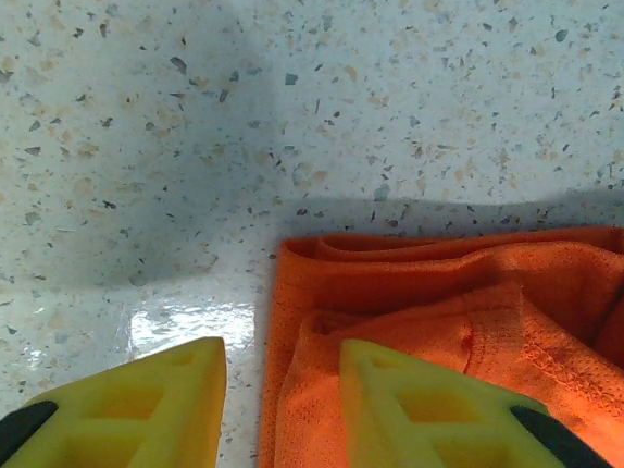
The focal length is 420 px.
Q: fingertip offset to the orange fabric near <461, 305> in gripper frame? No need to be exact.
5 centimetres to the right / 0 centimetres up / 2 centimetres forward
